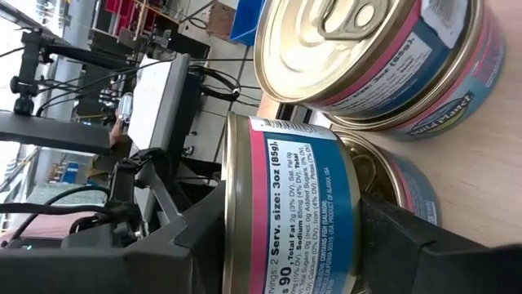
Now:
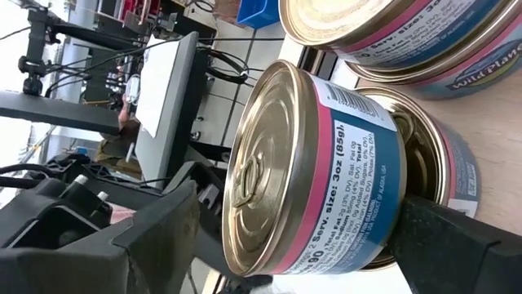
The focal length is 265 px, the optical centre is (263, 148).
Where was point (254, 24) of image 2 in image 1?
[246, 41]
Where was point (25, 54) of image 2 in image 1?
[17, 74]
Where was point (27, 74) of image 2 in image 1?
[18, 94]
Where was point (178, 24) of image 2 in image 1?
[172, 40]
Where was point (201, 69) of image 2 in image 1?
[192, 89]
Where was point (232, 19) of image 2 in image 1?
[225, 36]
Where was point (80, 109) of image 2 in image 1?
[70, 129]
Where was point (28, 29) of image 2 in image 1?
[22, 50]
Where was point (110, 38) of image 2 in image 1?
[103, 58]
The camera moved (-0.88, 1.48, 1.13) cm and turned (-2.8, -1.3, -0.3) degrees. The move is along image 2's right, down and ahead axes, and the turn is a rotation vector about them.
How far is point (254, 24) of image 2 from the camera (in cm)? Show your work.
In image 1: (246, 41)
Lens distortion: small
With the camera's turn undone = (246, 41) rotated by (2.8, 1.3, 0.3) degrees = (252, 26)
Parallax in x = 252 - 254 = -2 px, too small to triangulate
Depth: about 247.5 cm
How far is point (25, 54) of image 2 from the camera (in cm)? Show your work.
In image 1: (17, 74)
Lens distortion: small
With the camera's turn undone = (17, 74) rotated by (2.8, 1.3, 0.3) degrees = (25, 60)
Parallax in y = 60 - 54 = 6 px, too small to triangulate
Depth: about 75.5 cm
